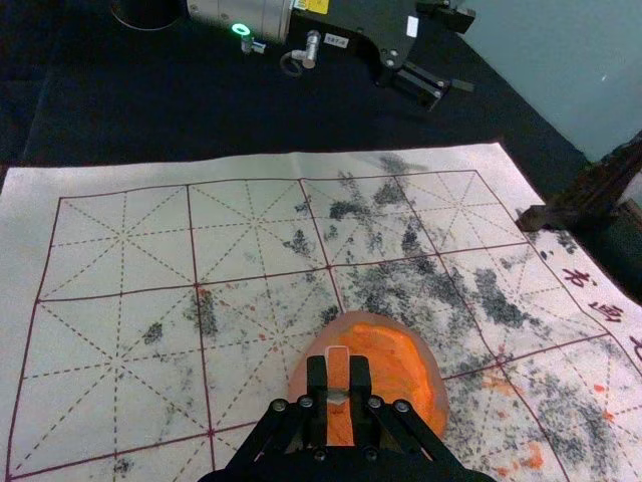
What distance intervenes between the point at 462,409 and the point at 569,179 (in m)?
0.314

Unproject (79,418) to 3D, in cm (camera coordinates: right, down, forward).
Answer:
(-13.1, 9.8, 21.5)

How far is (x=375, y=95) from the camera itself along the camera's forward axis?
48.4cm

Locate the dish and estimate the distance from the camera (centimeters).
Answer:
(438, 397), 23.8 centimeters

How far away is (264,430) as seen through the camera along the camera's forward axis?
0.120m

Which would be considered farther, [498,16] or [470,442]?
[498,16]

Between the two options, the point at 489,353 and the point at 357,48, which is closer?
the point at 489,353

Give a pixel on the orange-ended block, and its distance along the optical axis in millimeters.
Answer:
[338, 367], 152 millimeters

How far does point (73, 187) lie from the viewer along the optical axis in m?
0.318

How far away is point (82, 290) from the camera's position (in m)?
0.263

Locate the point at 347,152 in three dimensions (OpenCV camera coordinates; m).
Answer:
(0.030, -0.091, 0.404)

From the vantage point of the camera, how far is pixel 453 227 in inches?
14.11

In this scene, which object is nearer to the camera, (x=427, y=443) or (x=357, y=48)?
(x=427, y=443)

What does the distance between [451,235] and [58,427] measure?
0.313 m

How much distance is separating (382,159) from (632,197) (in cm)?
21.4

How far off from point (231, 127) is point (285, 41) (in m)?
0.117

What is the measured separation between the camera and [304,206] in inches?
13.50

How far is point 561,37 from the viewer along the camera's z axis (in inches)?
19.16

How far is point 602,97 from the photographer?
446mm
